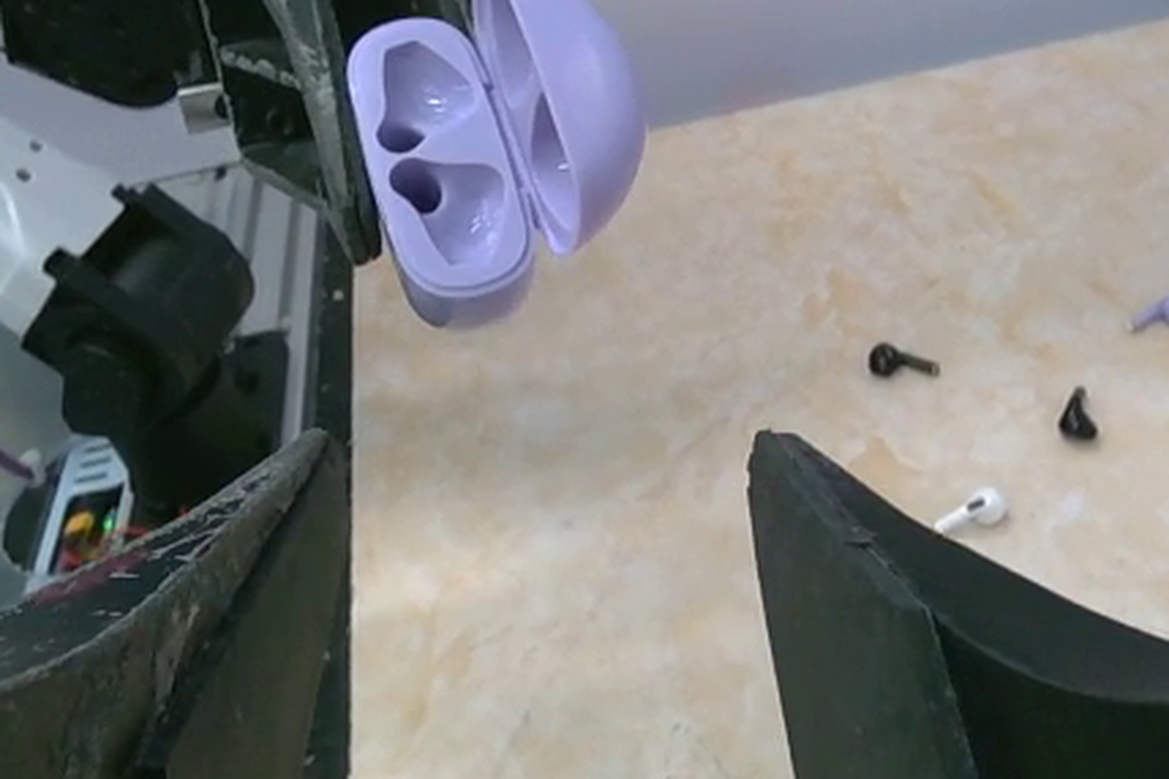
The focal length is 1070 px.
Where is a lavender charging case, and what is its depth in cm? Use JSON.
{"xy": [502, 137], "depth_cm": 16.1}
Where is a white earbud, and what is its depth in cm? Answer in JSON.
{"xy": [985, 510], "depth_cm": 44.3}
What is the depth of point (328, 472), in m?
0.140
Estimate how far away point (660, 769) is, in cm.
39.1
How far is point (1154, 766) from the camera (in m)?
0.049
